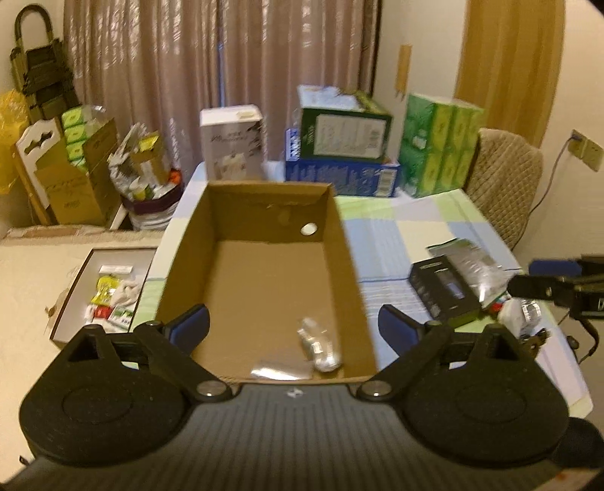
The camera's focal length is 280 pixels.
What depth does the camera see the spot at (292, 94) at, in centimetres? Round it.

146 cm

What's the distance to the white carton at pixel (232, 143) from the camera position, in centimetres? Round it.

59 cm

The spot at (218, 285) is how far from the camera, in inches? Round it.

18 in

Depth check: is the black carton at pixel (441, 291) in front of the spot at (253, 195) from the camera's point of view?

Yep

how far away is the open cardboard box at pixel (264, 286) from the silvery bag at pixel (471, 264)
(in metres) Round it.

0.37 m

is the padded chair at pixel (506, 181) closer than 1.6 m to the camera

Yep

